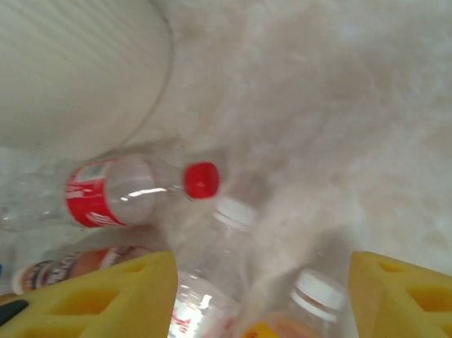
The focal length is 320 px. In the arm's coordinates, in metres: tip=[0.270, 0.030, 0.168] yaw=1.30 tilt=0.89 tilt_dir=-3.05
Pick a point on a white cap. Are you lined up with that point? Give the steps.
White cap: at (318, 287)
Spot straight below the gripper: (348, 266)
Gap right in the image ≈ -0.012 m
Gap up in the image ≈ -0.012 m
Image right, in the arm's axes = (cos(yaw), sin(yaw)) = (cos(1.30), sin(1.30)) = (0.267, 0.964)
Image up, in the arm's axes = (-sin(yaw), cos(yaw)) = (-0.964, 0.267)
Move = gap right × image right + gap up × image up = -0.012 × (0.267, 0.964) + (-0.012) × (-0.964, 0.267) = (0.008, -0.015) m
Goal = tip + move = (0.270, 0.030) + (0.008, -0.015) = (0.278, 0.015) m
Length of the move = √(0.008² + (-0.015)²) = 0.017 m
Lined up (within 0.02 m)? 0.017 < 0.02, so yes
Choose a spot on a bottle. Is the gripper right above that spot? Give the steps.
Bottle: at (117, 190)
Spot straight below the gripper: (348, 266)
Gap right in the image ≈ -0.171 m
Gap up in the image ≈ 0.057 m
Image right, in the arm's axes = (cos(yaw), sin(yaw)) = (cos(1.30), sin(1.30)) = (0.267, 0.964)
Image up, in the arm's axes = (-sin(yaw), cos(yaw)) = (-0.964, 0.267)
Move = gap right × image right + gap up × image up = -0.171 × (0.267, 0.964) + 0.057 × (-0.964, 0.267) = (-0.101, -0.150) m
Goal = tip + move = (0.270, 0.030) + (-0.101, -0.150) = (0.169, -0.120) m
Length of the move = √((-0.101)² + (-0.150)²) = 0.181 m
Lined up (within 0.02 m)? 0.181 ≥ 0.02, so no
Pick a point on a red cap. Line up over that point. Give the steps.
Red cap: at (201, 175)
Spot straight below the gripper: (348, 266)
Gap right in the image ≈ -0.099 m
Gap up in the image ≈ 0.067 m
Image right, in the arm's axes = (cos(yaw), sin(yaw)) = (cos(1.30), sin(1.30)) = (0.267, 0.964)
Image up, in the arm's axes = (-sin(yaw), cos(yaw)) = (-0.964, 0.267)
Move = gap right × image right + gap up × image up = -0.099 × (0.267, 0.964) + 0.067 × (-0.964, 0.267) = (-0.091, -0.078) m
Goal = tip + move = (0.270, 0.030) + (-0.091, -0.078) = (0.179, -0.048) m
Length of the move = √((-0.091)² + (-0.078)²) = 0.120 m
Lined up before the move (within 0.02 m)? 0.120 ≥ 0.02, so no
